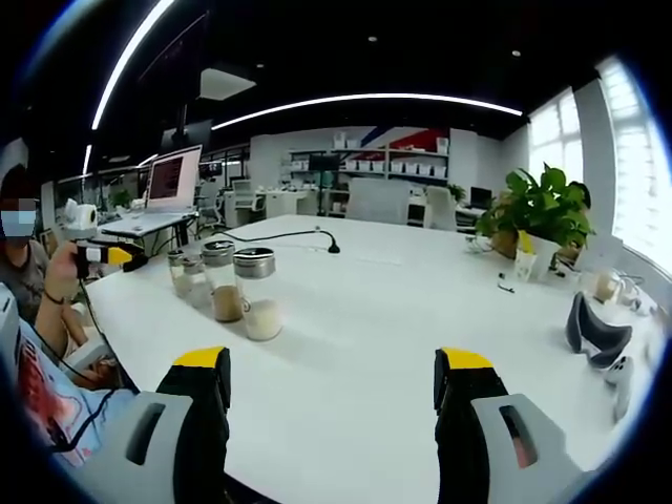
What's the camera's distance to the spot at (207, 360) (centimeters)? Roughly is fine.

Around 7 cm.

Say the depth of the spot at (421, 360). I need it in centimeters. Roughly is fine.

Around 25 cm.

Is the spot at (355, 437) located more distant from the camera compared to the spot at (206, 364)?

Yes.

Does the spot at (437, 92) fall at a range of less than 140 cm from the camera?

No.

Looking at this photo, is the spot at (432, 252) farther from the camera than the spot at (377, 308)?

Yes.

